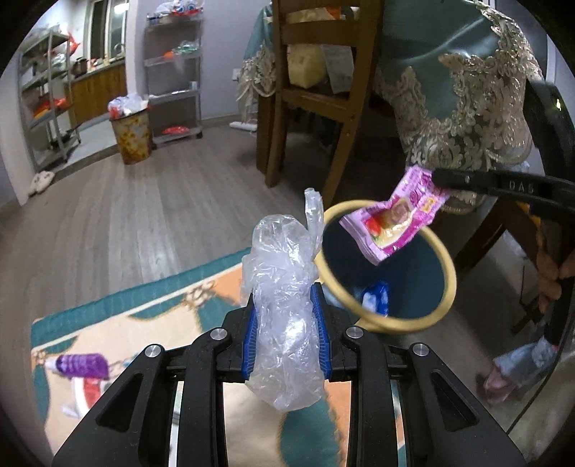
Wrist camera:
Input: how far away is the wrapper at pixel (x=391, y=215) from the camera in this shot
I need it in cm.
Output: 17.2 cm.
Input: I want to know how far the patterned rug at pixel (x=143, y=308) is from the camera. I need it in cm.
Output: 24.0 cm.
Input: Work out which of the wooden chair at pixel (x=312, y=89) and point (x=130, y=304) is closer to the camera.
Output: Point (x=130, y=304).
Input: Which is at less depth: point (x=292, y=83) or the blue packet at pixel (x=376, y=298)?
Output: The blue packet at pixel (x=376, y=298).
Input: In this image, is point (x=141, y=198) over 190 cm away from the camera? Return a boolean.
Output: False
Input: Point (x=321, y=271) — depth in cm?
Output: 27.9 cm.
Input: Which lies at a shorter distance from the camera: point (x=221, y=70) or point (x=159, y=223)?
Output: Point (x=159, y=223).
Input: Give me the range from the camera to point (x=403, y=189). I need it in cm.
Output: 17.4 cm.
